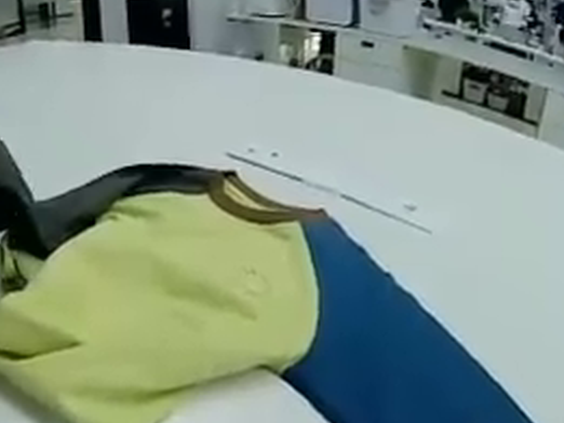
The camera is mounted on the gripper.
How far from the camera would you say the grey sleeve @ (1, 199) is? In cm, please. 31.1 centimeters
The spot at (186, 22) nearer to the lens than the spot at (282, 255)? no
So how far away from us is the brown collar @ (251, 206) in this picture? In cm, please. 48.6 centimeters
Out of the blue template @ (435, 393) and the thin white strip @ (318, 186), which one is the farther away? the thin white strip
